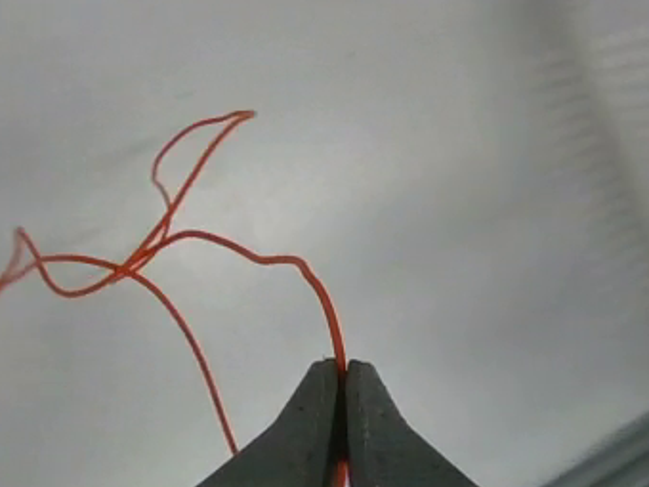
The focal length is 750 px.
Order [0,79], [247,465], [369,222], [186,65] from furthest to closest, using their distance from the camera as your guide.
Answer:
[369,222] → [186,65] → [0,79] → [247,465]

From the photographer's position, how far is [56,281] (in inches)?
13.31

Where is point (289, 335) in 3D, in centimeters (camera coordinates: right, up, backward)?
(-1.7, -4.6, -37.2)

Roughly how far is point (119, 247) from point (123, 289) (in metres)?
0.02

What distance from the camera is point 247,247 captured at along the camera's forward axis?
0.36 m

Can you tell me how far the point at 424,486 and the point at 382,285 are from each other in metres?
0.31

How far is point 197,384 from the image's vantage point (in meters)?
0.36

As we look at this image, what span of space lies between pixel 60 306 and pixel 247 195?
100mm

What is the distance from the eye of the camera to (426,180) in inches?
15.57

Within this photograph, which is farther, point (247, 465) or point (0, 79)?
point (0, 79)

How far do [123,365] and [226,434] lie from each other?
0.197ft

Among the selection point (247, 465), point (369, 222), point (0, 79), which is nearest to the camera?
point (247, 465)

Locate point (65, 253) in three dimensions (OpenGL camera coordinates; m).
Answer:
(-0.116, -0.005, -0.339)

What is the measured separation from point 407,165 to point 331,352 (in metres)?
0.10

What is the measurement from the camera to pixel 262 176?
1.206 feet

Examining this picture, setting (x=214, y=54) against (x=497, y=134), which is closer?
(x=214, y=54)

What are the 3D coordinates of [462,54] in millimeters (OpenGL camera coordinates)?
(74, 100, -402)

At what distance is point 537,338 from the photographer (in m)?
0.42

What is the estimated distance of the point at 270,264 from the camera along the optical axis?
1.212 feet

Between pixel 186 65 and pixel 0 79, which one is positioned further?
pixel 186 65

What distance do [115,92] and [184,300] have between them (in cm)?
10.0

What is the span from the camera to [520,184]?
0.41 metres

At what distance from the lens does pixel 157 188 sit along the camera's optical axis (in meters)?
0.35
